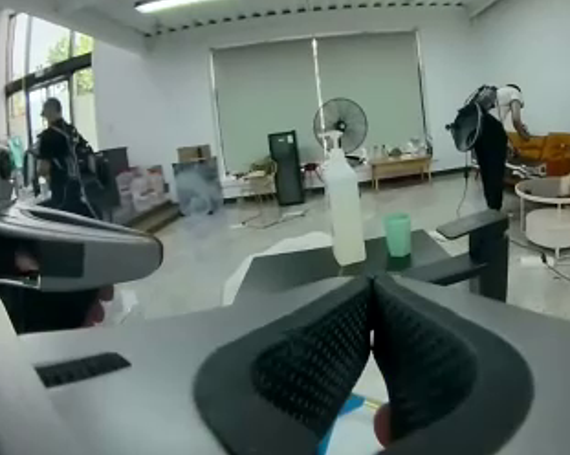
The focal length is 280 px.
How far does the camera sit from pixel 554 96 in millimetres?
2060

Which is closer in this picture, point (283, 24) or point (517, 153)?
point (517, 153)

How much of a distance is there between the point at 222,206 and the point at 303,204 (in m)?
1.45

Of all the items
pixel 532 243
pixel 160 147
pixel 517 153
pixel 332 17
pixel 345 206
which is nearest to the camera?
pixel 345 206

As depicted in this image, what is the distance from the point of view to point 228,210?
4664 millimetres

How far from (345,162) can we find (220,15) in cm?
446.9

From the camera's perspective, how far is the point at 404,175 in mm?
4385

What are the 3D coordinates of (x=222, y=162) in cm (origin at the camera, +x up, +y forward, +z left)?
(106.6, 484.8, 109.5)

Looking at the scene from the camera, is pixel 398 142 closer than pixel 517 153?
No

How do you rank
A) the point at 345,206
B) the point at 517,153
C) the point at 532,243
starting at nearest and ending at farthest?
the point at 345,206 < the point at 532,243 < the point at 517,153

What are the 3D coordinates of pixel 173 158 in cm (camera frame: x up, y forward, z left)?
(109.3, 487.1, 197.9)

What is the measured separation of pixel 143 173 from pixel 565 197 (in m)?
5.33

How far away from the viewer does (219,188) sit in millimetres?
4712

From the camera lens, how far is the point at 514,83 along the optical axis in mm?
2716

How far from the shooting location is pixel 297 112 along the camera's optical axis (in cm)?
439.6

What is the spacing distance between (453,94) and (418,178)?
1.66 meters

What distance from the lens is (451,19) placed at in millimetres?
3262

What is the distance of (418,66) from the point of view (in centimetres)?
378.6

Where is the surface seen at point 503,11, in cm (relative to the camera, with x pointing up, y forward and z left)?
(304.5, 235.9, -307.5)

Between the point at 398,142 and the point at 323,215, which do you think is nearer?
the point at 323,215

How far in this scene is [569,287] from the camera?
1227 mm

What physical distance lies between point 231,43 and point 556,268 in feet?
16.85

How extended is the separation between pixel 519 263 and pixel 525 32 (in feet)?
10.66
